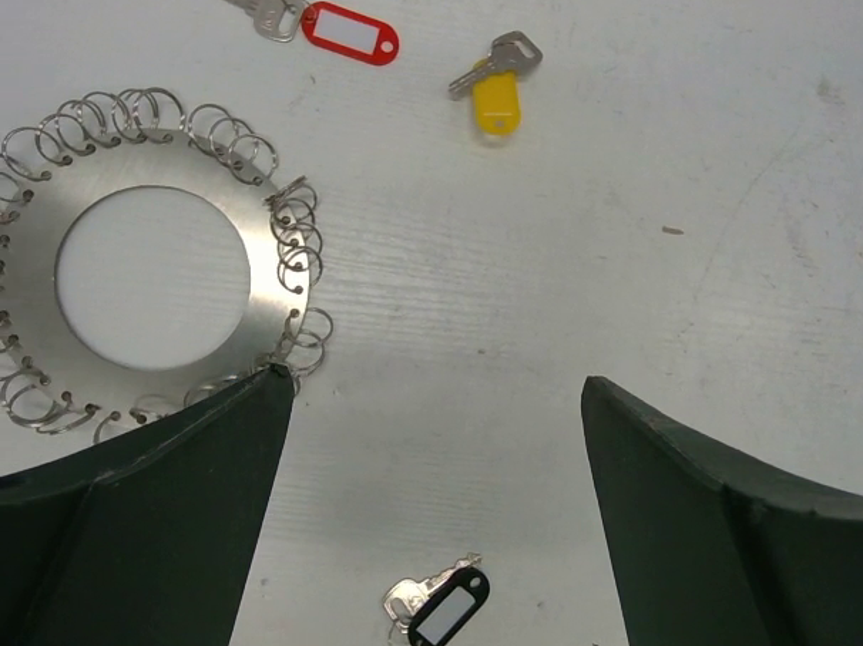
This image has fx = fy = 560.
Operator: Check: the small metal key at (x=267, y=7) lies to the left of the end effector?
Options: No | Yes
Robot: Yes
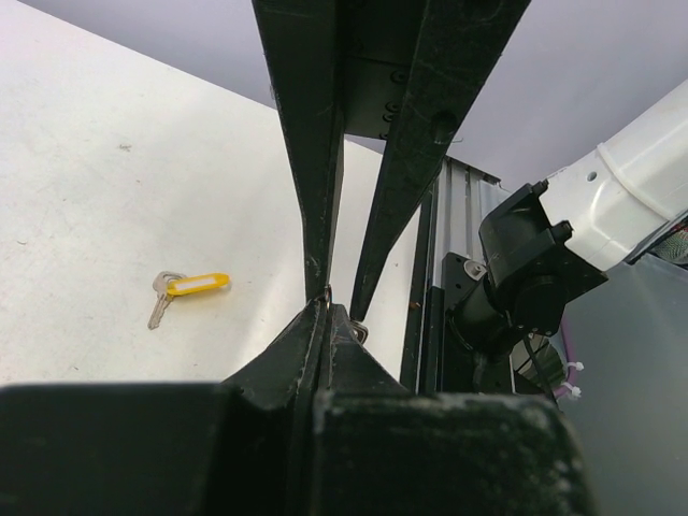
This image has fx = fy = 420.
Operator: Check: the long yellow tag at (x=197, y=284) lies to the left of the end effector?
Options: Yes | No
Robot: Yes
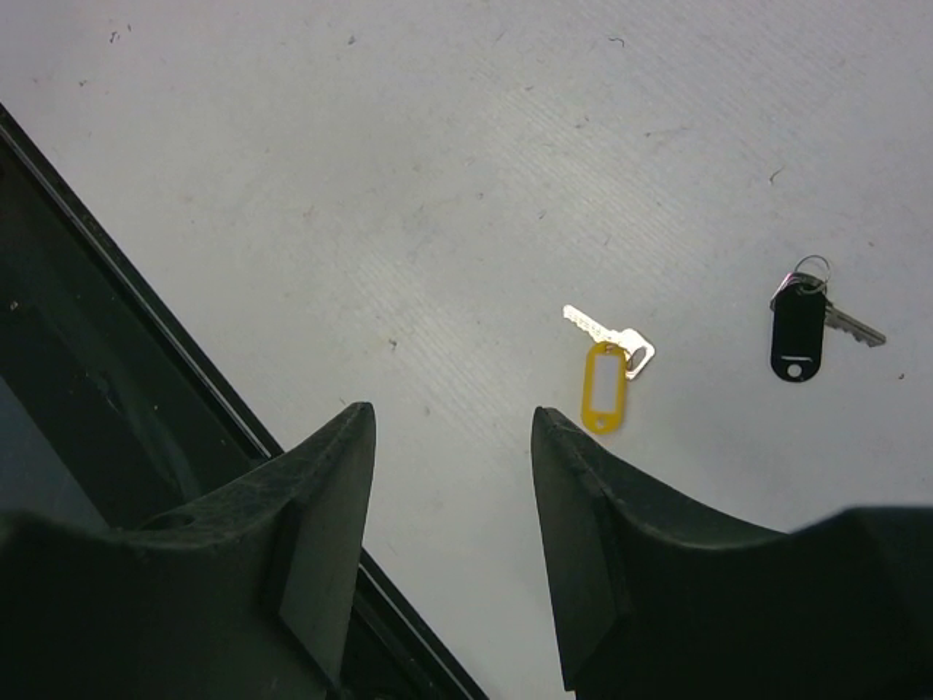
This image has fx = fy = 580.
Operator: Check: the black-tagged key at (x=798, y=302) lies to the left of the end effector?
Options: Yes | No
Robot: No
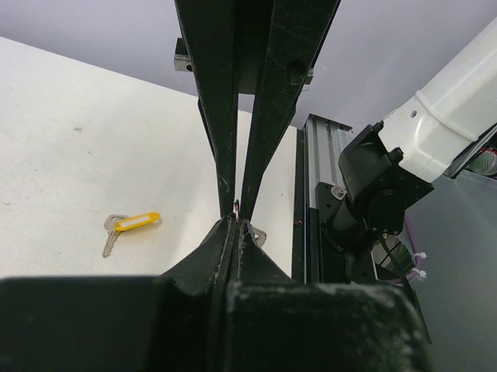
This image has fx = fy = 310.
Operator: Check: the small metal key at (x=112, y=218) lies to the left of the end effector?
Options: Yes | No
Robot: Yes
